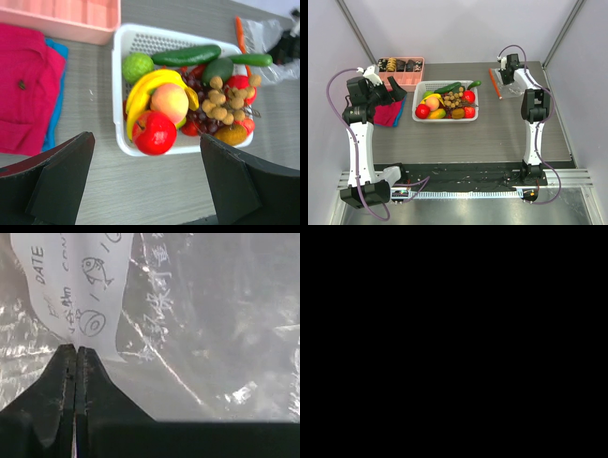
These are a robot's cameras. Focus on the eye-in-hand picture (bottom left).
The spot at pixel <47, 409> lies at roughly 8.8 cm from the camera.
The distance from the spot at pixel <179, 381> to the spot at pixel <30, 267> is 9.3 cm.
The estimated depth of the spot at pixel <91, 416> from the camera is 8.5 cm.
Along the camera's viewing axis, the spot at pixel <179, 381> is 20.4 cm out.
The spot at pixel <30, 267> and the spot at pixel <152, 302> differ in depth, and the closer of them is the spot at pixel <30, 267>.
From the lens, the spot at pixel <265, 333> is about 20.5 cm away.
